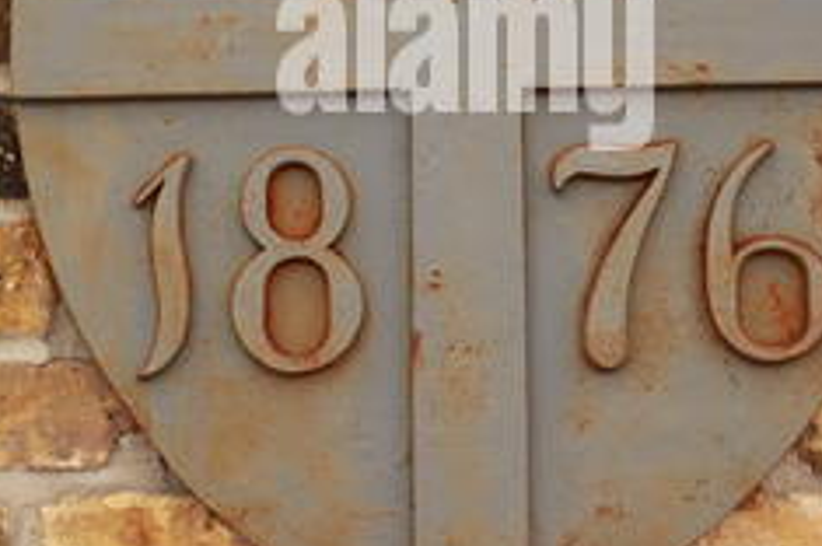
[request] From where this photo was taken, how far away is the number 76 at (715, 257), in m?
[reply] Approximately 1.536 metres
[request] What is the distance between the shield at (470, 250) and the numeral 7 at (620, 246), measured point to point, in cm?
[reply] Approximately 8.3 centimetres
